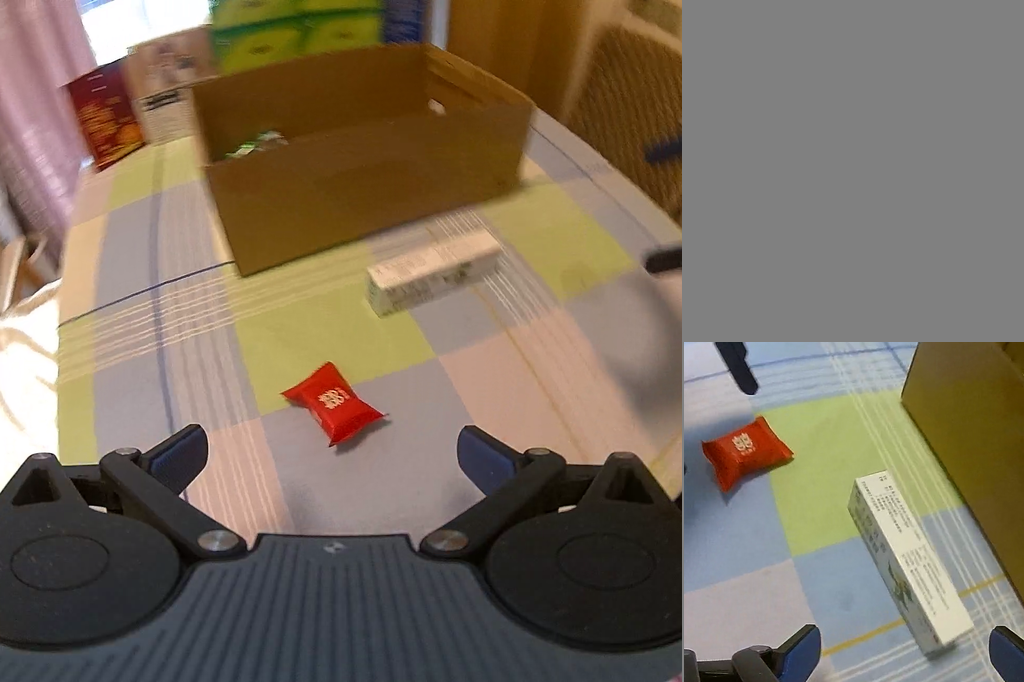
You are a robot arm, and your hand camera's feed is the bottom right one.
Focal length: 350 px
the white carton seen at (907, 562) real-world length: 12 cm
